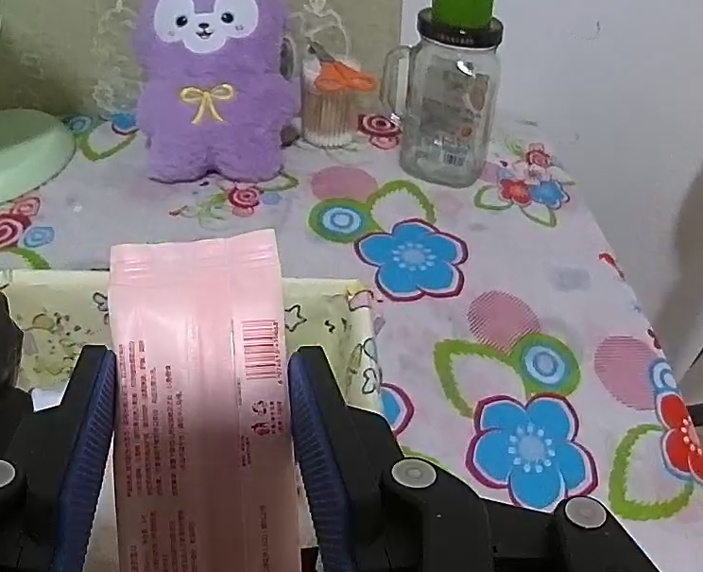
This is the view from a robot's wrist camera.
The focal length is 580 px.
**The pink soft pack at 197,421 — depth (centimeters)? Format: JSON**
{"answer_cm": 11.5}

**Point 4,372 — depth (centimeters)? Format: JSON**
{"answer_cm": 11.6}

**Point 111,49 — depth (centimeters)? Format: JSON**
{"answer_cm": 52.8}

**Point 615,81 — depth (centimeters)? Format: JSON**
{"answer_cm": 60.3}

